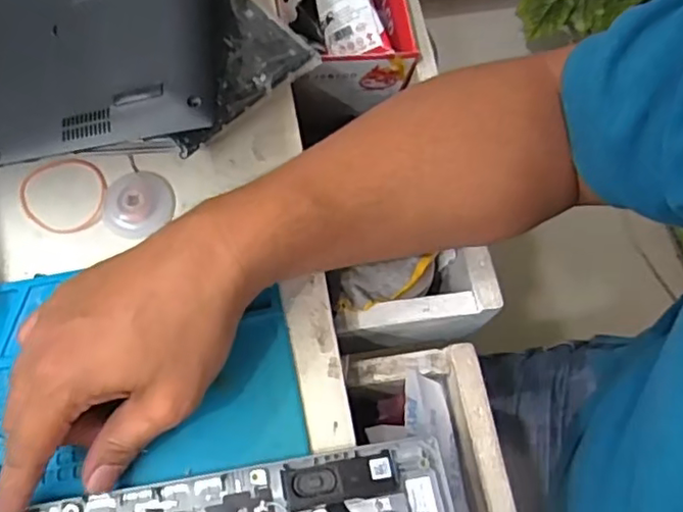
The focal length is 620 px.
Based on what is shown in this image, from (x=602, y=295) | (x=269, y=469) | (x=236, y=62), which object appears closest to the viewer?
(x=269, y=469)

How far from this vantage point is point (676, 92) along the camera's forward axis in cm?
29.4

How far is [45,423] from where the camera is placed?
27.3cm

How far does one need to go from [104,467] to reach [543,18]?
115.1 cm

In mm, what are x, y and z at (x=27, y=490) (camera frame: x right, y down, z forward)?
(-149, 111, 288)

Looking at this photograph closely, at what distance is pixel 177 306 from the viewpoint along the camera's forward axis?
275 mm

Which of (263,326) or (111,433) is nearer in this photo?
(111,433)

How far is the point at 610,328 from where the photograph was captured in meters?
1.132

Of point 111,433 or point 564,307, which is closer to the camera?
point 111,433

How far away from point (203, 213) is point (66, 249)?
0.128m

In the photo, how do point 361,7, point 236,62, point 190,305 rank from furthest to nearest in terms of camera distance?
point 361,7 > point 236,62 > point 190,305

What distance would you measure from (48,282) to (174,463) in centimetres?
13.2

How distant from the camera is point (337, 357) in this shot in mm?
360

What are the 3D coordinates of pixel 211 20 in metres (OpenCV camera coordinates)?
(-0.080, -0.145, 0.374)

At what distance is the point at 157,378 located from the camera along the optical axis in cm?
27.5

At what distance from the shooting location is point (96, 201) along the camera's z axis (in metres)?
0.385

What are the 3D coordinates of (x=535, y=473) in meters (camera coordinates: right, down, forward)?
(0.145, 0.164, 0.486)

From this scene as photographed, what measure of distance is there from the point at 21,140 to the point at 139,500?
198mm

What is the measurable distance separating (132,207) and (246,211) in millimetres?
116

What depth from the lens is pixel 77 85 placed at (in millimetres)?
315

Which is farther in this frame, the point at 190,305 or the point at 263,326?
the point at 263,326

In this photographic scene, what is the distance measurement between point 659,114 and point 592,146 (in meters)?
0.040

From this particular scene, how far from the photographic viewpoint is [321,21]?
1.554 ft
